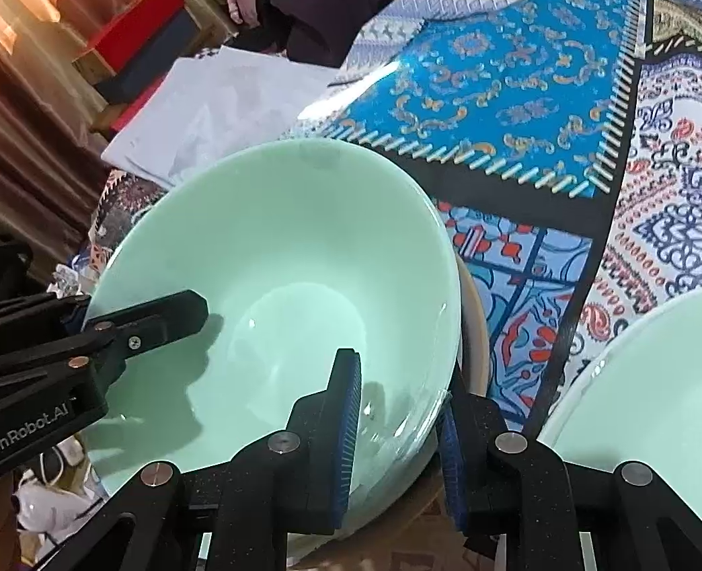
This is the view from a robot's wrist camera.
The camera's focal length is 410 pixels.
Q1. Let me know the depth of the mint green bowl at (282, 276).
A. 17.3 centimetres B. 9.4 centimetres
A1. A

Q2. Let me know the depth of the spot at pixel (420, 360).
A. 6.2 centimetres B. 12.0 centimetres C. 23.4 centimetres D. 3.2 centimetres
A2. B

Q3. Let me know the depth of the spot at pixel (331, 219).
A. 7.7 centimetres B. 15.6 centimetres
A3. B

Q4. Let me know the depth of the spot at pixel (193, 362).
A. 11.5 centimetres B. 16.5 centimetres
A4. B

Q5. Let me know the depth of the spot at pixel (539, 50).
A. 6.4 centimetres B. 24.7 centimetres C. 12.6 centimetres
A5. B

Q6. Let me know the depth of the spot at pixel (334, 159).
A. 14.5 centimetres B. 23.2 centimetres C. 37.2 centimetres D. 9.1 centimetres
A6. A

